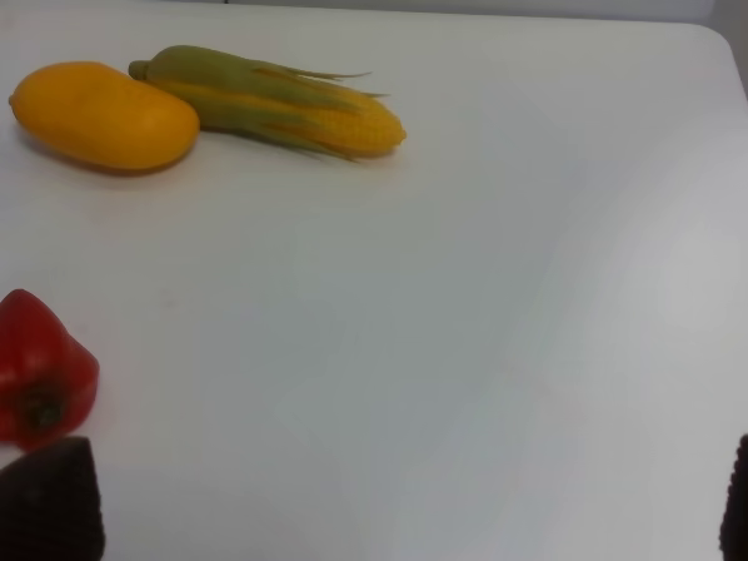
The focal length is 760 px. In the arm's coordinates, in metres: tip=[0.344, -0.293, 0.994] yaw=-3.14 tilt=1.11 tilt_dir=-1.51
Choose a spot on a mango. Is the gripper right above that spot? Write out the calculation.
Mango: at (104, 115)
Spot straight below the gripper: below the image
Gap right in the image ≈ -0.188 m
Gap up in the image ≈ 0.332 m
Image right, in the arm's axes = (cos(yaw), sin(yaw)) = (cos(-3.14), sin(-3.14)) = (-1.000, -0.002)
Image up, in the arm's axes = (-sin(yaw), cos(yaw)) = (0.002, -1.000)
Move = gap right * image right + gap up * image up = -0.188 * (-1.000, -0.002) + 0.332 * (0.002, -1.000) = (0.189, -0.332) m
Goal = tip + move = (0.344, -0.293) + (0.189, -0.332) = (0.533, -0.625) m
Distance to move = sqrt(0.189^2 + (-0.332)^2) = 0.382 m
Lined up (within 0.02 m)? 0.382 >= 0.02, so no
